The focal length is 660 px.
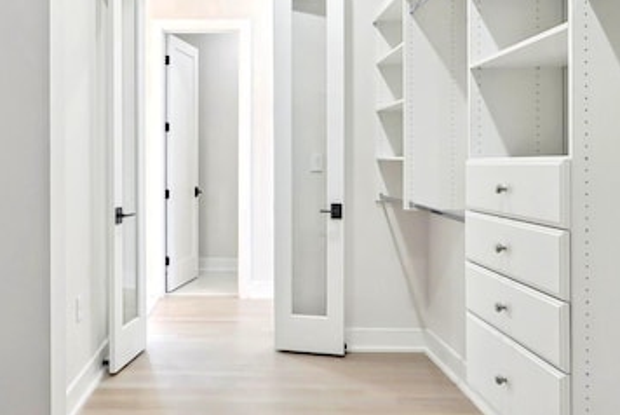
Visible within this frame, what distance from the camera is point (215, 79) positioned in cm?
669

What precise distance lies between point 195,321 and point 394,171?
1867 millimetres

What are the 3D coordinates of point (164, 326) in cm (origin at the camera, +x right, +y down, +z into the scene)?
(-103, 84, 466)

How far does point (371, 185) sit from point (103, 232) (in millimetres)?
1660

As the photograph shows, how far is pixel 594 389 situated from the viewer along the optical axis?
1.81 metres

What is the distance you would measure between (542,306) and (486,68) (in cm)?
94

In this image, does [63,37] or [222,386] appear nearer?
[63,37]

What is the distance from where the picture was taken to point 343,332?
4.13 metres

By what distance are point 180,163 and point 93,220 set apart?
257 centimetres

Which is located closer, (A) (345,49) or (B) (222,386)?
(B) (222,386)

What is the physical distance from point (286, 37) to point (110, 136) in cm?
126

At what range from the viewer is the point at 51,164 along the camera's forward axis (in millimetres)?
2293

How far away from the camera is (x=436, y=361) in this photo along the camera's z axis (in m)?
4.00

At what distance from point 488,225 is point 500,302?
0.25 m

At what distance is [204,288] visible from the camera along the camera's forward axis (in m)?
6.08

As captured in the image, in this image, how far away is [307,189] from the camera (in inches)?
163

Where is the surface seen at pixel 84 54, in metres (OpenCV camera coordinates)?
(-1.15, -0.77, 3.22)

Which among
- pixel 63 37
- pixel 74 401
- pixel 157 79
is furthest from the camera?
pixel 157 79

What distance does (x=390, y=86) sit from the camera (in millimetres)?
4043

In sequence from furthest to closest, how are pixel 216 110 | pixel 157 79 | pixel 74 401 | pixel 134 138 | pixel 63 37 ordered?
1. pixel 216 110
2. pixel 157 79
3. pixel 134 138
4. pixel 74 401
5. pixel 63 37

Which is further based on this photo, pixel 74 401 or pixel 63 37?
pixel 74 401

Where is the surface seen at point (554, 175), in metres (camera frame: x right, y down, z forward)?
(0.63, -0.09, 1.80)

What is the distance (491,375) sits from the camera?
2246mm
